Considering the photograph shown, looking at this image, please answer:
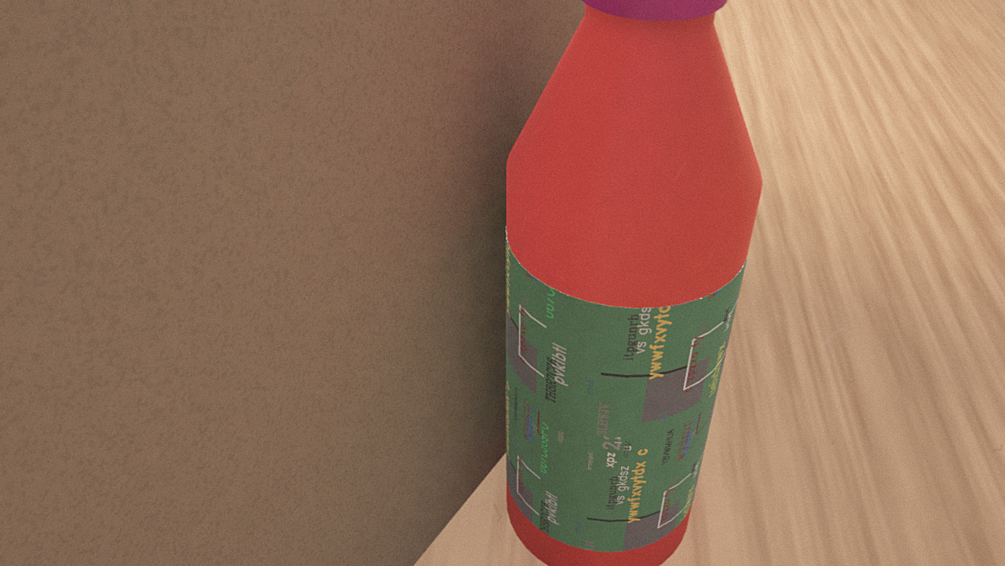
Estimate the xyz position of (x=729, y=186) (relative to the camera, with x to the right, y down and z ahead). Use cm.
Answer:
(4.7, -2.0, 17.5)

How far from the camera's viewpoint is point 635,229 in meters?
0.17

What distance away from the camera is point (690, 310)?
0.19 metres

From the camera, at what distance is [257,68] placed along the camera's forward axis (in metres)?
0.13

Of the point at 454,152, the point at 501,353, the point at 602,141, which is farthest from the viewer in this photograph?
the point at 501,353

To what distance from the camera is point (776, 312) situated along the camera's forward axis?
0.34m

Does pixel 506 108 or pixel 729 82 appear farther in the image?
pixel 506 108

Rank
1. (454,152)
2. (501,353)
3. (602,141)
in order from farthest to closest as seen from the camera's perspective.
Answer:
(501,353)
(454,152)
(602,141)

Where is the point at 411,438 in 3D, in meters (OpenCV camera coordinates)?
(-0.024, 0.041, 0.223)

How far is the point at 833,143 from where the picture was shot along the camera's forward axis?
0.45 meters

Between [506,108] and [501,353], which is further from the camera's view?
[501,353]

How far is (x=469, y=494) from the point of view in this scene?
0.890 feet

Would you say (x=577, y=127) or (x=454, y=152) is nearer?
(x=577, y=127)

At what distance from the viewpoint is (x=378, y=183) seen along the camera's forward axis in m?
0.17

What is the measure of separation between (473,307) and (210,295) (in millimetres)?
95

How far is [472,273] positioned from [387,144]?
5.8cm

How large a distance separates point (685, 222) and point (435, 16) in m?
0.07

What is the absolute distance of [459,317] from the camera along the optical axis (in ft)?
0.73

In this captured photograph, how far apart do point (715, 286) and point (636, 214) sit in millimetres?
29

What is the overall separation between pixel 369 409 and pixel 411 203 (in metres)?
0.05

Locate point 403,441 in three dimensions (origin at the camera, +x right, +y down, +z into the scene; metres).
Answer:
(-0.026, 0.041, 0.220)

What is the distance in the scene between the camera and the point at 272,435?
171 mm

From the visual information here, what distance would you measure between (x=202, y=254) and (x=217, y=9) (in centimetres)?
3.9
